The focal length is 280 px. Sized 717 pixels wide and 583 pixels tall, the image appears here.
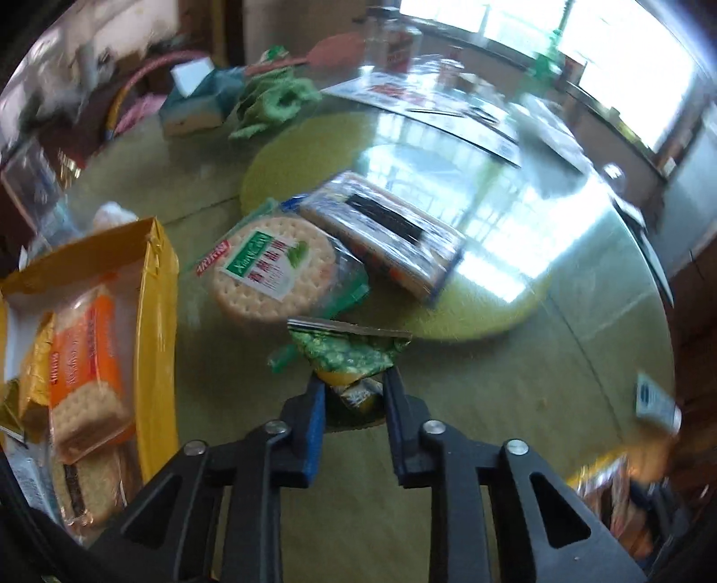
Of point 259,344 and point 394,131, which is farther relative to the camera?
point 394,131

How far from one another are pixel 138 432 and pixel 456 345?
0.662 ft

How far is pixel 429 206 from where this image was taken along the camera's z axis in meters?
0.231

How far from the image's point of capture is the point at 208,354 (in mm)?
167

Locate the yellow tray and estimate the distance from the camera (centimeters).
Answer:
(156,314), 11.8 centimeters

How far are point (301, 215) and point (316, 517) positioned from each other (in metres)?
0.194

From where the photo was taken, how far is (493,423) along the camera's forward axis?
0.168 meters

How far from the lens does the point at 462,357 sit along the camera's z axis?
0.190 metres

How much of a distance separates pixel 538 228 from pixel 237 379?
327 millimetres

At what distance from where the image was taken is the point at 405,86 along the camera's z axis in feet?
1.341

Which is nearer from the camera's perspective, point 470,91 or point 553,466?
point 553,466

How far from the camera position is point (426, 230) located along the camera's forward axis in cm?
17.8

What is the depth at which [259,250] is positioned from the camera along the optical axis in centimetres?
15.7

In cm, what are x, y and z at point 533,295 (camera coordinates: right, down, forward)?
(16.1, -0.7, 21.2)

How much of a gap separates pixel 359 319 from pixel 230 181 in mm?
179

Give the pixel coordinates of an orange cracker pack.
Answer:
[84, 359]

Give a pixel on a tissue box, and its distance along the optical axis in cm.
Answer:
(192, 103), 22.5 cm

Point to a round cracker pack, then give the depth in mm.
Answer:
(273, 274), 151 mm

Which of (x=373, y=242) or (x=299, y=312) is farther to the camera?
(x=373, y=242)

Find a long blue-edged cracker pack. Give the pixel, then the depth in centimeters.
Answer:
(385, 233), 17.2 centimeters

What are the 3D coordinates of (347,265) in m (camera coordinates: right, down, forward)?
(-0.004, -0.022, 0.161)

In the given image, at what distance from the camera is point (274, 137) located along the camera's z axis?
0.263 metres
